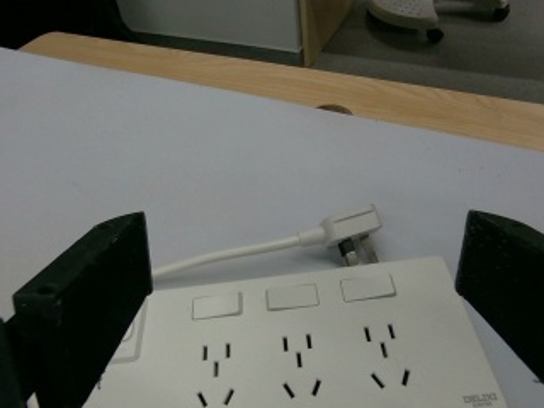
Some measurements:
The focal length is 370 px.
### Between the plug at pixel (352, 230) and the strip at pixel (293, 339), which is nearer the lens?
the strip

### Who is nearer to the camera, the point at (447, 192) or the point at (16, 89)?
the point at (447, 192)

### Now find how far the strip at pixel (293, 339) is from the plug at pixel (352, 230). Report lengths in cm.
7.6 cm

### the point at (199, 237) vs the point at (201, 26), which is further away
the point at (201, 26)

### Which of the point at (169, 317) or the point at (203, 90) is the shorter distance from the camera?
the point at (169, 317)

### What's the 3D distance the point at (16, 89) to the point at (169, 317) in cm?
42.8 cm

